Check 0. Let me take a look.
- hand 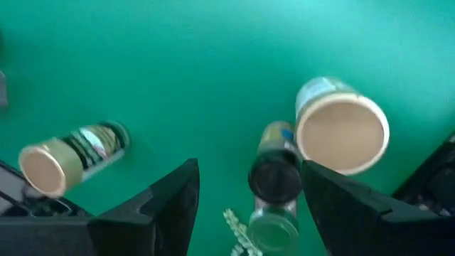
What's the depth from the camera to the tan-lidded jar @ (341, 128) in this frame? about 5.7 in
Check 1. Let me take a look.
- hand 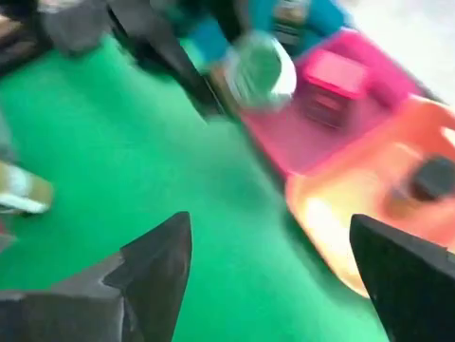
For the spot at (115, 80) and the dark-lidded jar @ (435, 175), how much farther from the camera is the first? about 9.2 in
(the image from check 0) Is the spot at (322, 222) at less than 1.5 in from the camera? nope
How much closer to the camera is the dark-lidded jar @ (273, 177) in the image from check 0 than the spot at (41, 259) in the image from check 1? 9.4 in
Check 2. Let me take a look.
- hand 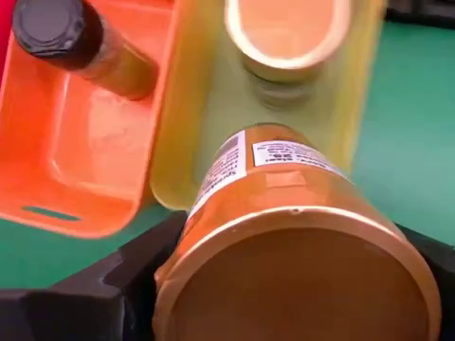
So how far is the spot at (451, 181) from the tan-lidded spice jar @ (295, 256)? about 9.4 in
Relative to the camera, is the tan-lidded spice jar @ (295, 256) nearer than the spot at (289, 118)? yep
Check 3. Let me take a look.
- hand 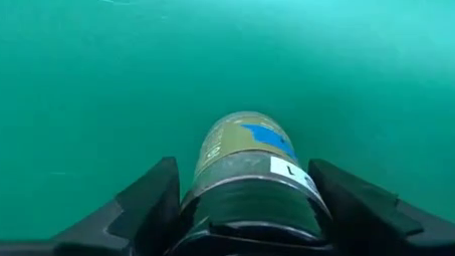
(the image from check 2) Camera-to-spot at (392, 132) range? about 9.6 in
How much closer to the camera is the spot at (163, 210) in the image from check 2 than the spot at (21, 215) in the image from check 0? 5.9 in
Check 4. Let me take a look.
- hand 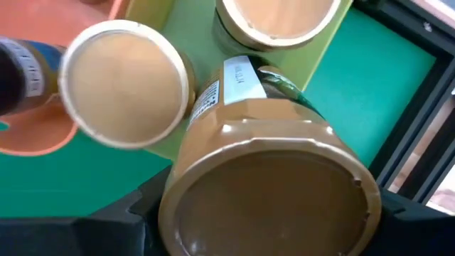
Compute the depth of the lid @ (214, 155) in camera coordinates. about 2.2 in
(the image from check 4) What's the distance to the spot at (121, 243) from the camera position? about 2.0 in
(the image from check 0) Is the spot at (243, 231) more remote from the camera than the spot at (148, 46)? yep
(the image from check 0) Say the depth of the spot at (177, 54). about 10.8 in
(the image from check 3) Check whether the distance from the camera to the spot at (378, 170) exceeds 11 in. nope
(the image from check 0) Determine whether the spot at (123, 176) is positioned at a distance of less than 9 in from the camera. nope
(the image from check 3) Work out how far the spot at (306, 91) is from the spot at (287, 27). about 1.3 in
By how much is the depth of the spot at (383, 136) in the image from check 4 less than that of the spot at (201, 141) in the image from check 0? 2.3 in
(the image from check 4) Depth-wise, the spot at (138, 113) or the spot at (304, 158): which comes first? the spot at (304, 158)
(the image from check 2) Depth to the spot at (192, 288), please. about 2.5 in
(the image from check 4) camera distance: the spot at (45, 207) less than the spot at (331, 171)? nope
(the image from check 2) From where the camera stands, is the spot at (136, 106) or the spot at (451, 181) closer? the spot at (451, 181)
